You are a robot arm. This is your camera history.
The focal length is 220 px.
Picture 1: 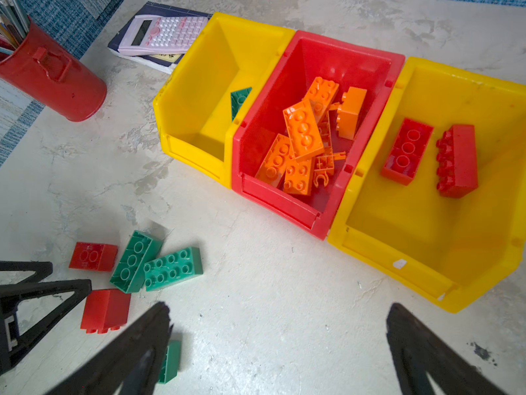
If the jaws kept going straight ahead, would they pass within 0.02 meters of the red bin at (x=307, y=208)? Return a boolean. False
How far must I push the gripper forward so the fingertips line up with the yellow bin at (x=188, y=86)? 0.255 meters
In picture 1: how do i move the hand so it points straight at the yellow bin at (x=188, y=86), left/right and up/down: Left 0.112 meters; up 0.076 meters
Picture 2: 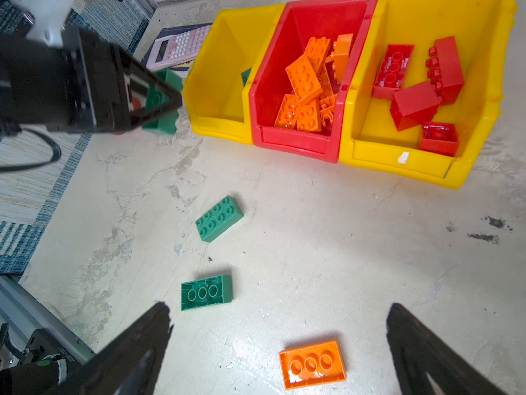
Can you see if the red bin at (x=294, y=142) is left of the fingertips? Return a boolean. False
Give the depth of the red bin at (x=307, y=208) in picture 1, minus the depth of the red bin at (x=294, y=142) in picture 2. -0.061 meters
